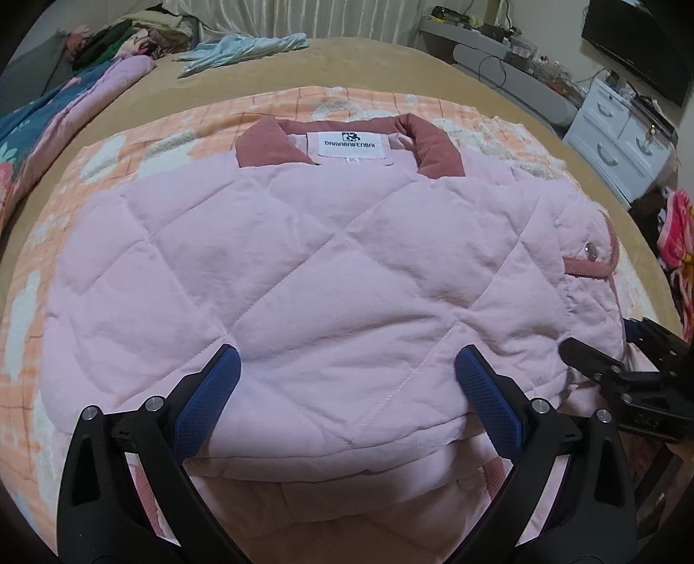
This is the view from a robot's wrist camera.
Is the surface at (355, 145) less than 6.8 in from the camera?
Nope
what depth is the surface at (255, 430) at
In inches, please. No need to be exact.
Roughly 3 in.
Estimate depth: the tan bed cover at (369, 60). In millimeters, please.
That's 636 mm.
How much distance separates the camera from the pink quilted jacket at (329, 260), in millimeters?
The camera is 116 mm from the pink quilted jacket at (329, 260).
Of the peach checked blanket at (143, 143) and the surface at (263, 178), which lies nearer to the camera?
The surface at (263, 178) is closer.
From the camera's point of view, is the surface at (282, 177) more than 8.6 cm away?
Yep
